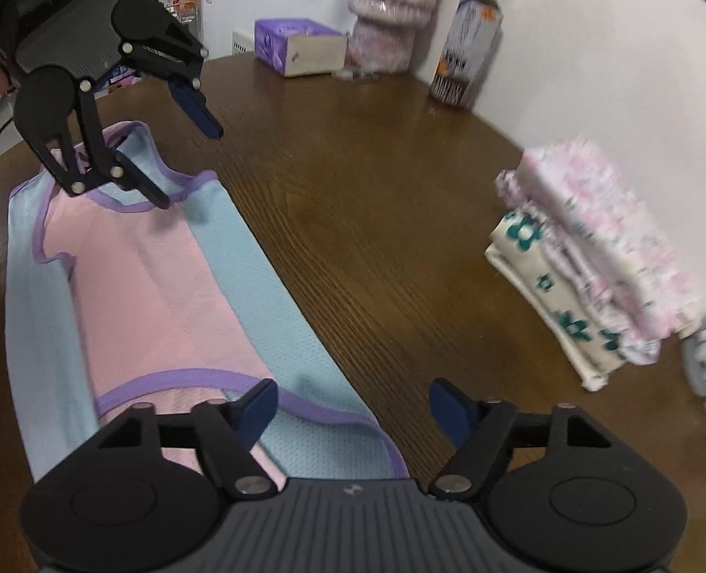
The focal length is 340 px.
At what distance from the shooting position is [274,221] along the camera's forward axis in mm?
262

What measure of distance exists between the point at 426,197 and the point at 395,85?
26.4 cm

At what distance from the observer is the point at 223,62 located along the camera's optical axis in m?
0.436

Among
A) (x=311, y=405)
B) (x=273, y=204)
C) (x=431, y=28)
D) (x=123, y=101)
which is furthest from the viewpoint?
(x=431, y=28)

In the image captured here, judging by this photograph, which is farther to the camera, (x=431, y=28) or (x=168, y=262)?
(x=431, y=28)

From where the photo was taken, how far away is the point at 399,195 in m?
0.304

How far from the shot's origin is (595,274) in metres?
0.199

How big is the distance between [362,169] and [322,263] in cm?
12.1

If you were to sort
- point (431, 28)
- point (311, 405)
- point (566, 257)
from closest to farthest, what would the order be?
point (311, 405)
point (566, 257)
point (431, 28)

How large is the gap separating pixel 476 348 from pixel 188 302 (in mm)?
200

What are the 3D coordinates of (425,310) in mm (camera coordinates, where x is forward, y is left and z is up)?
(240, -51, -17)

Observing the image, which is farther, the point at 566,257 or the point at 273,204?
the point at 273,204

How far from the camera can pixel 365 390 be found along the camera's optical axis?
0.658 ft

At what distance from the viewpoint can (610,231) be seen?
18.0 centimetres

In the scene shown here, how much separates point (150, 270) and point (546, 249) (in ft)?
0.950

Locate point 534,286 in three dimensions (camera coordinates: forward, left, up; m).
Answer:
(0.247, -0.145, 0.001)

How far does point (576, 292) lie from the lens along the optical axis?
8.48 inches

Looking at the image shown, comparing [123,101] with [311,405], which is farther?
[123,101]

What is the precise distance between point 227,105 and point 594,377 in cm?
47.4

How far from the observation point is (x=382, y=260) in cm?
25.8

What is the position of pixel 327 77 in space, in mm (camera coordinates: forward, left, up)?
(433, 37, 305)

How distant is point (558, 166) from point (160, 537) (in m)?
0.271

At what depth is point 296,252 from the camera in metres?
0.249
